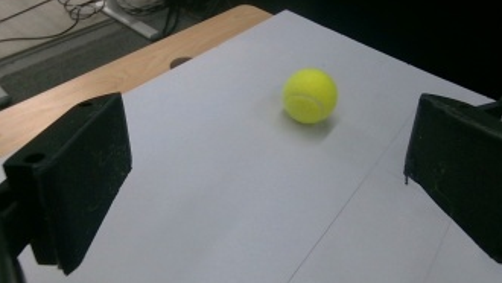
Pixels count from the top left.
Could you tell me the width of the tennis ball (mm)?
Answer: 64
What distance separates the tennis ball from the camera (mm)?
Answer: 378
